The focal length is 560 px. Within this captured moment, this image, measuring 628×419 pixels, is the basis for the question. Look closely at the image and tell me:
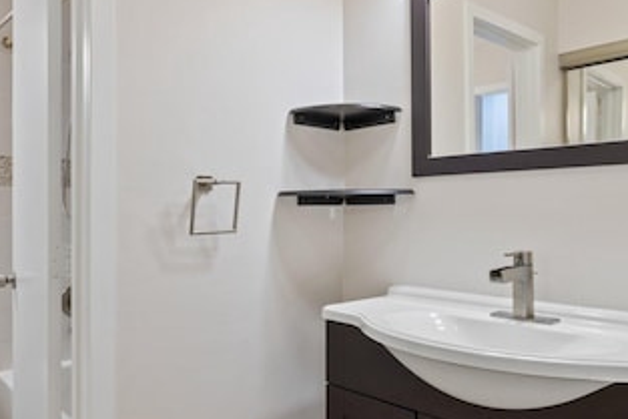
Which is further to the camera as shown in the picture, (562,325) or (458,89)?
(458,89)

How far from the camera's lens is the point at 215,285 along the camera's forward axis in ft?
5.33

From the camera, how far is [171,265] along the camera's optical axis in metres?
1.53

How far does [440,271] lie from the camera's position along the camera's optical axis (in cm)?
173

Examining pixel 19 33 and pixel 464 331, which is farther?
pixel 19 33

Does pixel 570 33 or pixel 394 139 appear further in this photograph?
pixel 394 139

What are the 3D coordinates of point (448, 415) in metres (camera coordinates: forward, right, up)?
(1.27, 0.30, -0.47)

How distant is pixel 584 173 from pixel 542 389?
0.61 metres

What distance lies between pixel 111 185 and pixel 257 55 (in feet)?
2.11

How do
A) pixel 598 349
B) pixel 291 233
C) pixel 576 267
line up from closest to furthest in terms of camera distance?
pixel 598 349 → pixel 576 267 → pixel 291 233

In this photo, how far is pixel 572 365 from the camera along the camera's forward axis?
1.03 metres

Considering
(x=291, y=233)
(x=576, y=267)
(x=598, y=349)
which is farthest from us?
(x=291, y=233)

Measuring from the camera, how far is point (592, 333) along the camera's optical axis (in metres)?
1.31

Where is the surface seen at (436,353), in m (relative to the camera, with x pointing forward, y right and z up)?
(1.18, 0.25, -0.31)

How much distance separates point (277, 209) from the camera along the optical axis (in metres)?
1.79

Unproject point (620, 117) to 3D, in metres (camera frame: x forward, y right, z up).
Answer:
(1.39, 0.73, 0.22)

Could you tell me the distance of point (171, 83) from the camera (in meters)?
1.53

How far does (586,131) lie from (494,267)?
1.41 feet

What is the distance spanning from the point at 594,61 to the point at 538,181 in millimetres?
323

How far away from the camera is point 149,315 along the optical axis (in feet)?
4.84

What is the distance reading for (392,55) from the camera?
1.88 metres

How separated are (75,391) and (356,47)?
4.65ft

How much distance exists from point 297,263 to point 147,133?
68 cm
